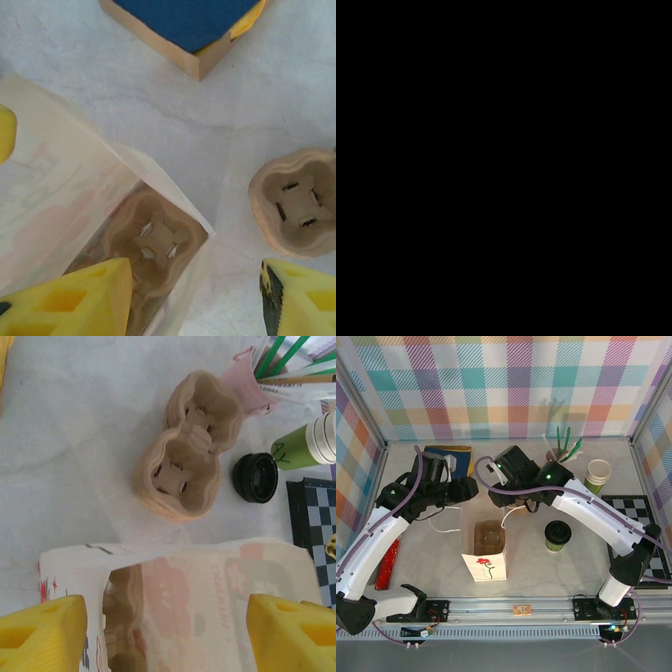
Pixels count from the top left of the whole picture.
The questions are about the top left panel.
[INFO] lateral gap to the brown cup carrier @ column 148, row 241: left: 5.3 centimetres
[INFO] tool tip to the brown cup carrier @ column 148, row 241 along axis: 18.9 centimetres
